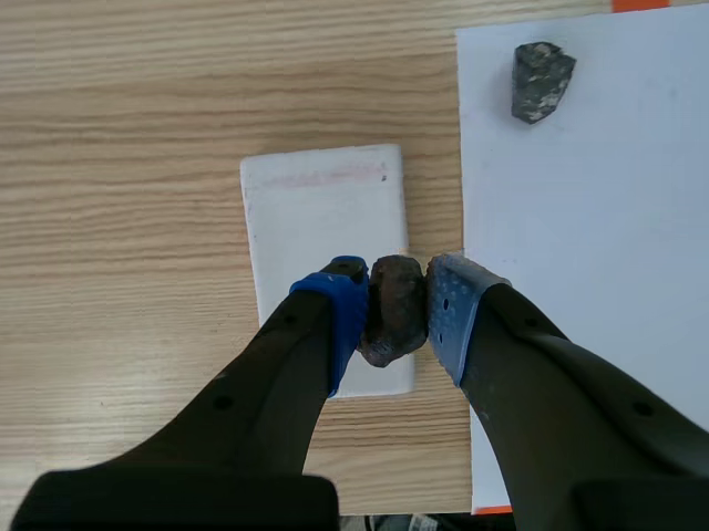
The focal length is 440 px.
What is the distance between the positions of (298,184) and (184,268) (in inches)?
2.52

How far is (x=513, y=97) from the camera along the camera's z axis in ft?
0.513

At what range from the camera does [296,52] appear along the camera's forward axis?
168 millimetres

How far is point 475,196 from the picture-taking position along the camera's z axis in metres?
0.174

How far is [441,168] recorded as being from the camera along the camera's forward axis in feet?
0.567

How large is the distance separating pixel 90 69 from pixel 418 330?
16.6 cm

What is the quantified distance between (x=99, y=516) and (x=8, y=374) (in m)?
0.197

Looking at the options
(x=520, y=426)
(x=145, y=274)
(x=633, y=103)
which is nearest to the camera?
(x=520, y=426)

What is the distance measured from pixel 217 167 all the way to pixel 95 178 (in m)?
0.053

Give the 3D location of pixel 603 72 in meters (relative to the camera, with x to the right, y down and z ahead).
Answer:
(0.092, -0.076, 0.163)

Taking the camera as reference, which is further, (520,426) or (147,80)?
(147,80)

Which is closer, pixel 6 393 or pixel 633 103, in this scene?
pixel 633 103

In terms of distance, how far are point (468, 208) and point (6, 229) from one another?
0.198m

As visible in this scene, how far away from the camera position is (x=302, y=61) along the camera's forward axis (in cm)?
16.9

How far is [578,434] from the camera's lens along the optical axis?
81 mm

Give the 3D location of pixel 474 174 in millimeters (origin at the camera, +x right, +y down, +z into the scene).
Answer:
(46, -39, 172)

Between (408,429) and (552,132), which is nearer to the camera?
(552,132)

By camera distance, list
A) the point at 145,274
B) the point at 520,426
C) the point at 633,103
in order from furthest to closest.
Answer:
1. the point at 145,274
2. the point at 633,103
3. the point at 520,426

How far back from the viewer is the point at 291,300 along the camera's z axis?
11.4 centimetres

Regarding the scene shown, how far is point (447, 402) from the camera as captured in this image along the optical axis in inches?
7.49

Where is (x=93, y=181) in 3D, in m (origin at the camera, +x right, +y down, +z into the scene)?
(-0.111, -0.039, 0.181)

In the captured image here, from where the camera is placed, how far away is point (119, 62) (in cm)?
17.3

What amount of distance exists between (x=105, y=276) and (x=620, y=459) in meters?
0.195
